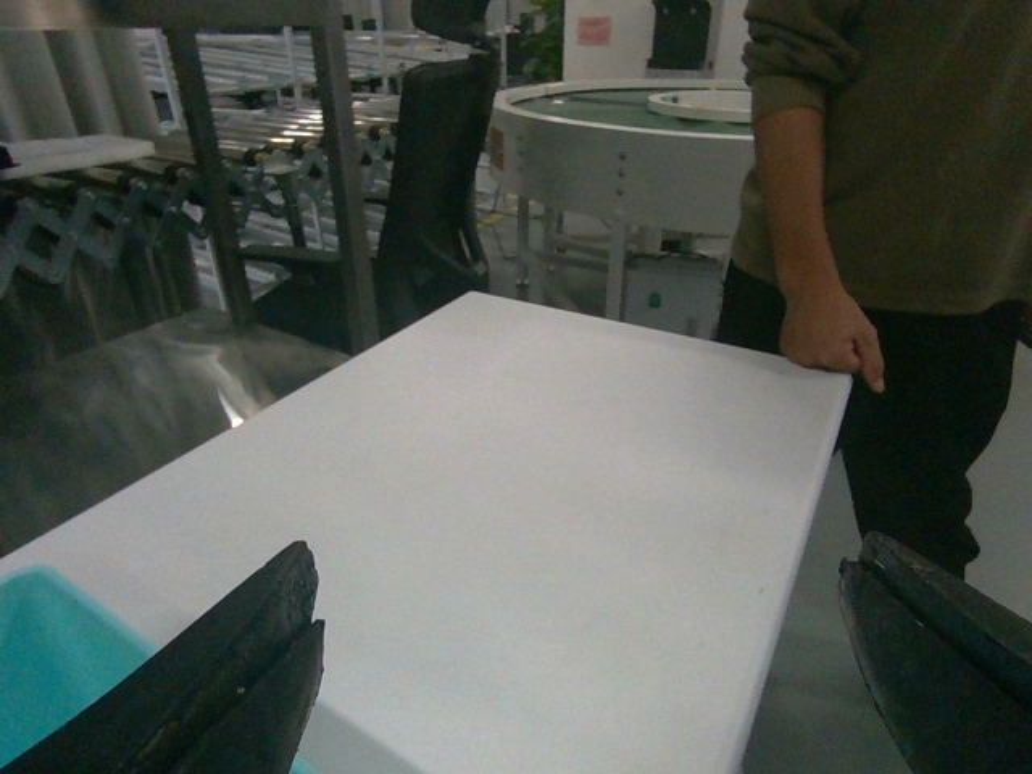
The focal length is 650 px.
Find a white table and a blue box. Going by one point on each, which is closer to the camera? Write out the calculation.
White table: at (532, 516), depth ≈ 51.8 cm
Blue box: at (57, 661), depth ≈ 32.0 cm
Compare the depths: 32.0 < 51.8
Closer to the camera: blue box
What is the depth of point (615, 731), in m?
0.360
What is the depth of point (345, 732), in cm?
35.4
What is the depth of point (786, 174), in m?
0.684
